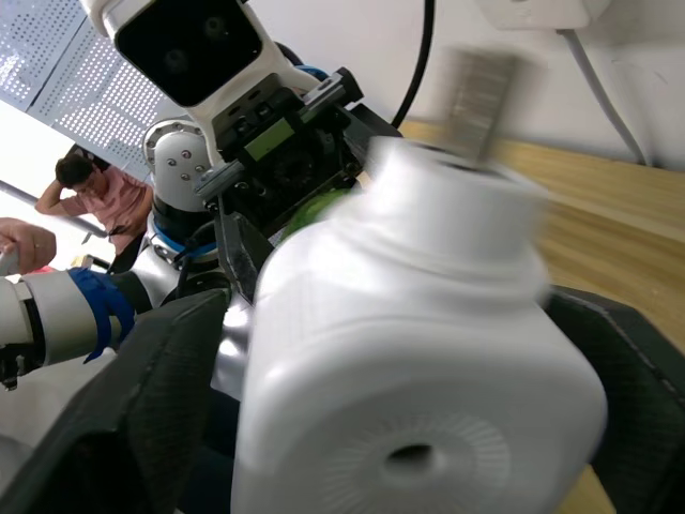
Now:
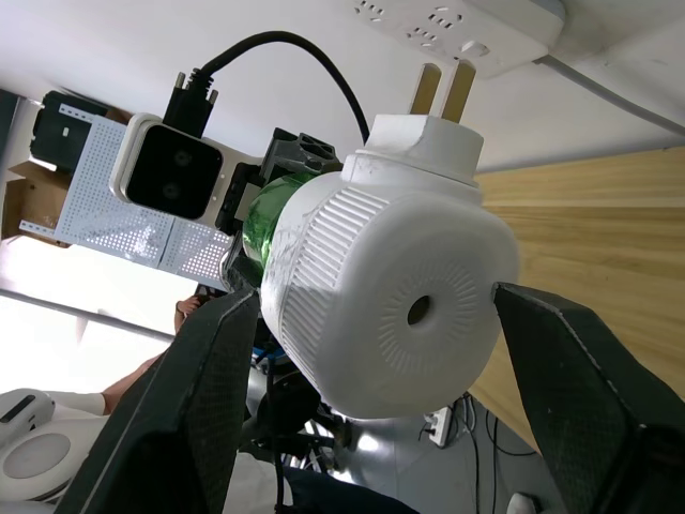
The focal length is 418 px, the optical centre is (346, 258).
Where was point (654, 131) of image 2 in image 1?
[616, 141]
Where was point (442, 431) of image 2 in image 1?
hidden
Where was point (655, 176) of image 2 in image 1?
[596, 183]
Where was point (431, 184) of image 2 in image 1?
moved
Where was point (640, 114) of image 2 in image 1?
[614, 122]
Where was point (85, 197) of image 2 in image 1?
out of view
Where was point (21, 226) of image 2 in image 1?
out of view
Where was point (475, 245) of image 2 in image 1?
moved
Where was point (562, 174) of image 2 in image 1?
[510, 152]
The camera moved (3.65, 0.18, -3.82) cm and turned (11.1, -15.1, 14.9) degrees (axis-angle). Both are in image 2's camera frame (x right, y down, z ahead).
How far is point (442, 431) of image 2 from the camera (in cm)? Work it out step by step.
In image 1: hidden, so can't triangulate
Depth ~ 126.4 cm
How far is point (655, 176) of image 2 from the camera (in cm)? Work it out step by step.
In image 1: (596, 183)
Lens distortion: small
Corrected for the turn = (596, 183) rotated by (-11.1, 15.1, -14.9) degrees = (739, 168)
Shift in x = 739 - 655 = 84 px
Pixels from centre = 739 - 346 = 393 px
Depth = (focal length * move right - pixels from centre * move ahead) / shift = (418 * 3.65 - 393 * (-3.82)) / 84 = (1525.7 - (-1501.26)) / 84 = 3026.96 / 84 = 36.0 cm
